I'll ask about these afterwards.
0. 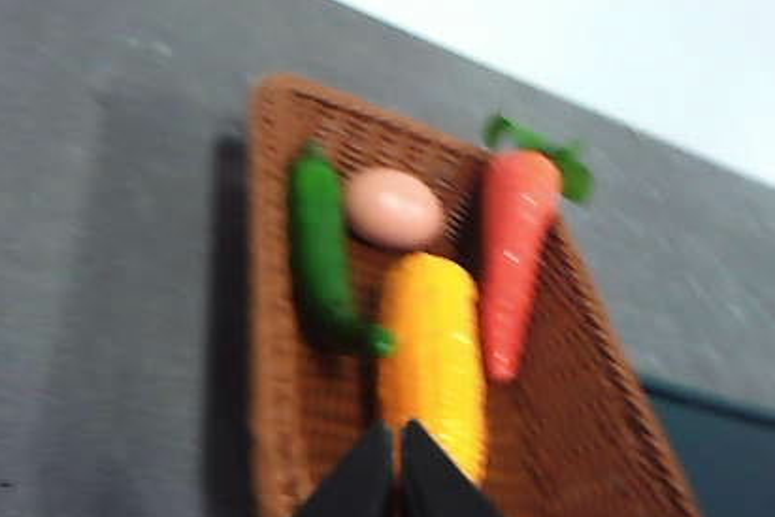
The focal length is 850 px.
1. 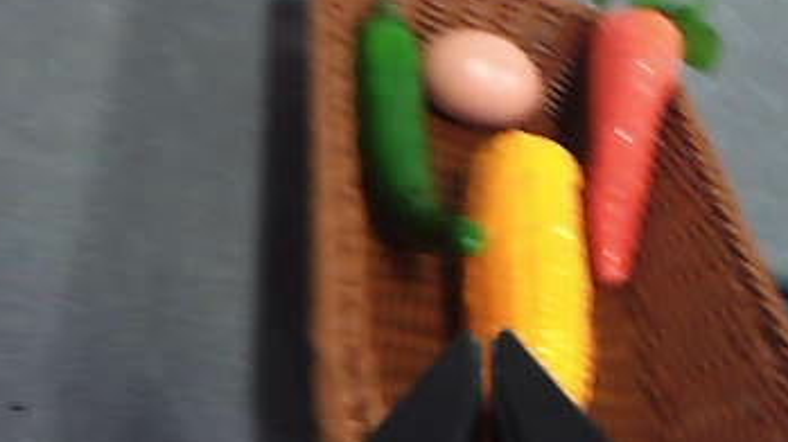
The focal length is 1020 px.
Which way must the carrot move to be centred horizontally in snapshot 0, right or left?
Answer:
left
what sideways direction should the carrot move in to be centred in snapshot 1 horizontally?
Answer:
left
